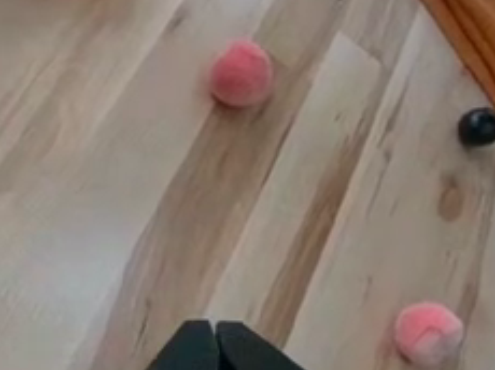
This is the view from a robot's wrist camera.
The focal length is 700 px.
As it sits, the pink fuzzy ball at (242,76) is 2.7 centimeters tall.
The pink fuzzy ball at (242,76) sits 35.5 centimeters from the camera.
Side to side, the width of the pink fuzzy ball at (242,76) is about 3.1 centimeters.
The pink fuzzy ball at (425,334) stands 3.0 centimeters high.
